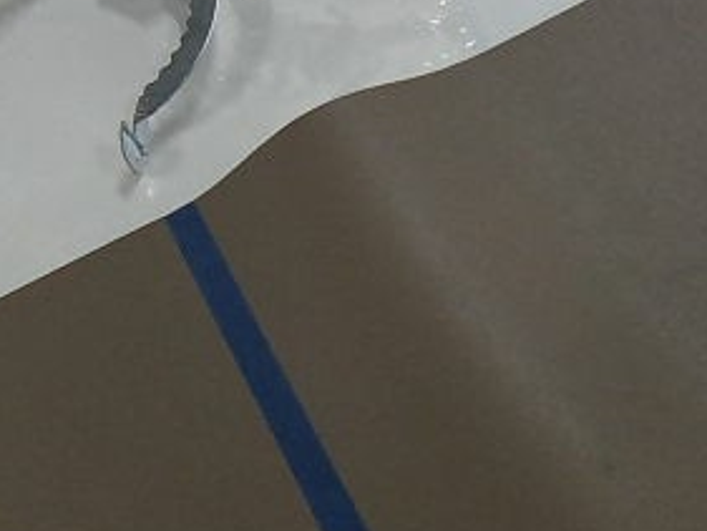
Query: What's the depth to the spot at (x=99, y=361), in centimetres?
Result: 32.1 centimetres
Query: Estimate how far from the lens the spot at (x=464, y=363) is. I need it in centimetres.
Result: 29.9 centimetres
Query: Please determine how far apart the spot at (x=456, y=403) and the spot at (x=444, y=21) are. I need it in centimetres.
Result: 26.2 centimetres
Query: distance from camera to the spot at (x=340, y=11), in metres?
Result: 0.527 metres
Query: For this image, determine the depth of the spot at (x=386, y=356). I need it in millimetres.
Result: 305 millimetres
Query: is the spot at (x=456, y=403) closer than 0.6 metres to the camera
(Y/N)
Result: Y
